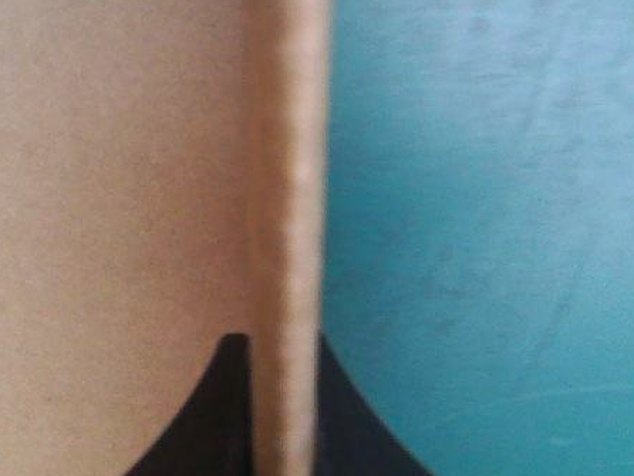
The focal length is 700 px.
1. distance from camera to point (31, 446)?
0.176 metres.
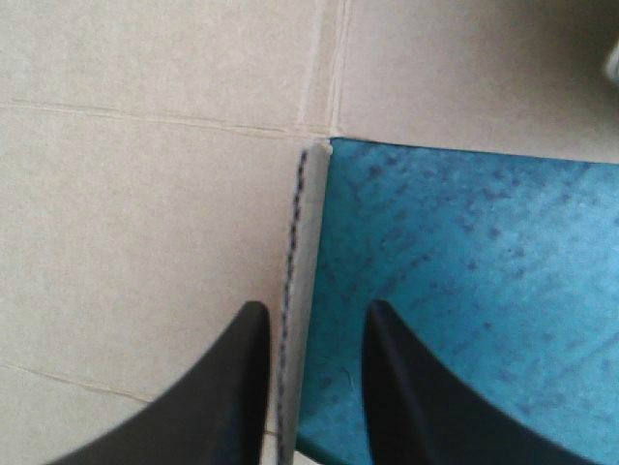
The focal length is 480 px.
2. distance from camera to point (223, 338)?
0.097 metres.
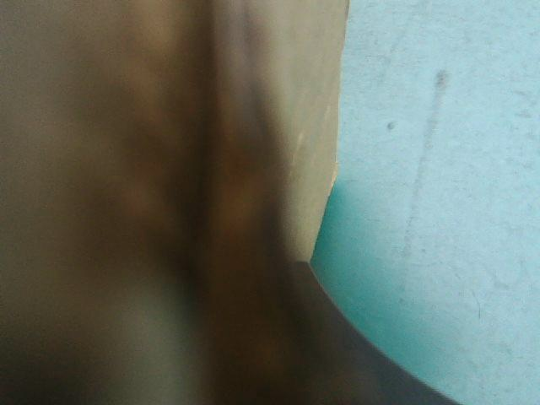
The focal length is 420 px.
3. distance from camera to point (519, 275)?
0.198 metres.
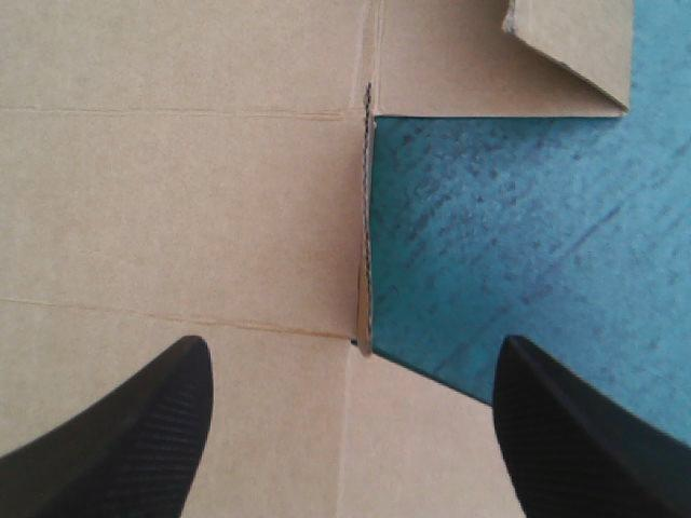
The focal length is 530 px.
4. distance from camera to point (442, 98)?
0.233 metres.
